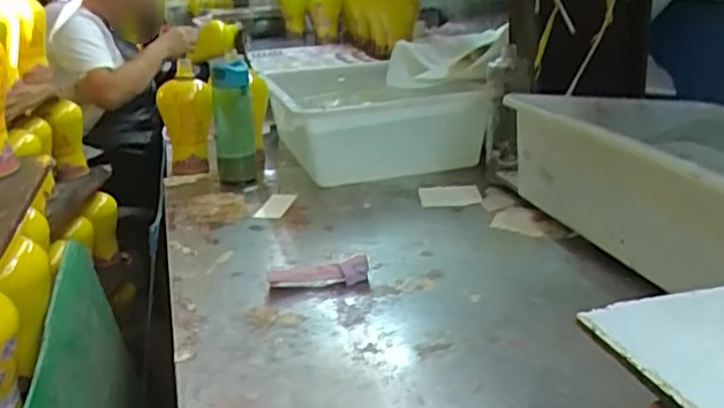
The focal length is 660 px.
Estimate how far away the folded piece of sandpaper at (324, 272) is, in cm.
80.6
